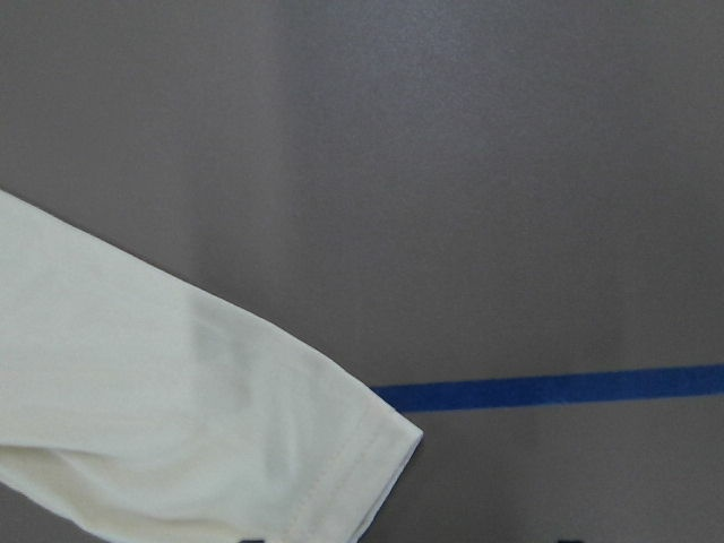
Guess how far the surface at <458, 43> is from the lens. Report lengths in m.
Close to 0.184 m.

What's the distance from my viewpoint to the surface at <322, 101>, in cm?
Depth: 19.0 cm.

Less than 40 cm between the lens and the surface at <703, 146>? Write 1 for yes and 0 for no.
1

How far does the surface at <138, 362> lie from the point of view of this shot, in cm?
Close to 19.9 cm.

